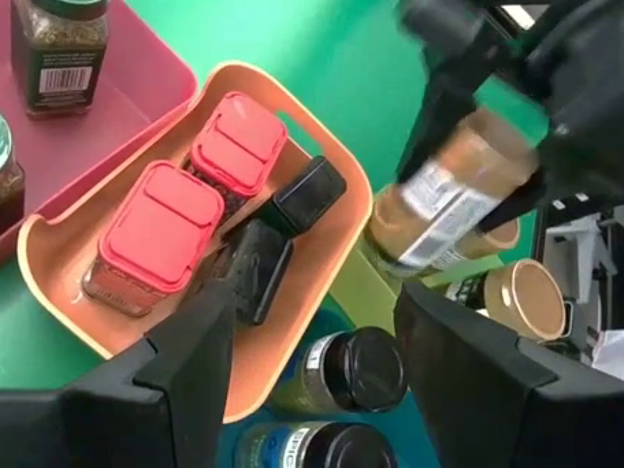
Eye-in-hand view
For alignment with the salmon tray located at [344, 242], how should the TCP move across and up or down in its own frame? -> 37 mm to the right, then 57 mm down
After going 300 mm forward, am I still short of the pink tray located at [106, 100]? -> no
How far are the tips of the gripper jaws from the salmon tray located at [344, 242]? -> 192 mm
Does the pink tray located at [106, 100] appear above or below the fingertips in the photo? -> above
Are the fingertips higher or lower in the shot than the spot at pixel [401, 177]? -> lower
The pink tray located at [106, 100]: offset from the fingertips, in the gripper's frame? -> 134 mm to the left, then 31 mm up, then 240 mm forward
